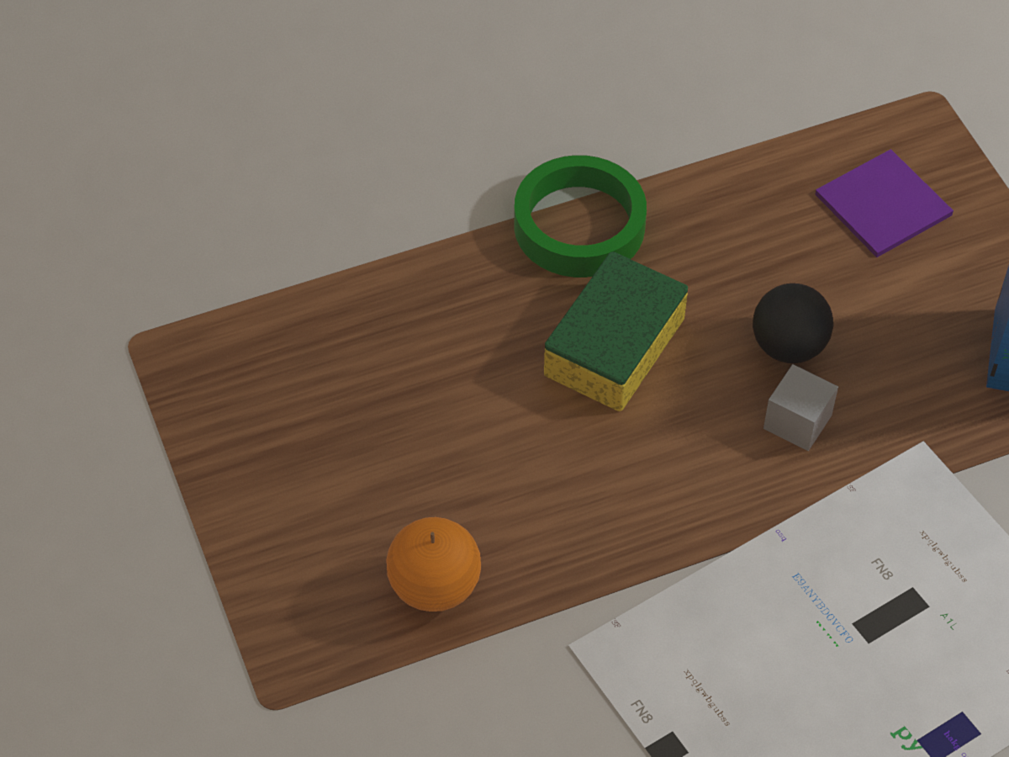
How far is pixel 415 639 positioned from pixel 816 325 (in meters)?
0.356

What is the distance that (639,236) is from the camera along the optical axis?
159.6 centimetres

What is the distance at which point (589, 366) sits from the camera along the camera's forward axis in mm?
1501

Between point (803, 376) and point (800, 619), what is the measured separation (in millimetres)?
175

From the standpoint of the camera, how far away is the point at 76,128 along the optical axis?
167.8 cm

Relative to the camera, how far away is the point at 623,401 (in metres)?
1.516

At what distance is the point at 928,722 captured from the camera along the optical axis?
1.388 meters

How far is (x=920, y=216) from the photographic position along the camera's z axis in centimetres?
162.2

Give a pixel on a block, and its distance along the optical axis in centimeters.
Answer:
(800, 407), 148.5 centimeters

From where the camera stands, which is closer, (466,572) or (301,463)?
(466,572)

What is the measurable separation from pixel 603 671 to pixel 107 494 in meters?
0.361

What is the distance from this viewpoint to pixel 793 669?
1409mm

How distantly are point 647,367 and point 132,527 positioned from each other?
0.375 meters

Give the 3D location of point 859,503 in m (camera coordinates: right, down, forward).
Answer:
(0.242, 0.085, 1.482)

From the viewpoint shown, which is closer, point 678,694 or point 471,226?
point 678,694

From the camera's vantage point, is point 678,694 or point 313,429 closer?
point 678,694

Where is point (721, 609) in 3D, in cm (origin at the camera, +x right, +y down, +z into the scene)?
(14.3, 15.2, 143.4)

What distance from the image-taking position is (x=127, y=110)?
1688 millimetres
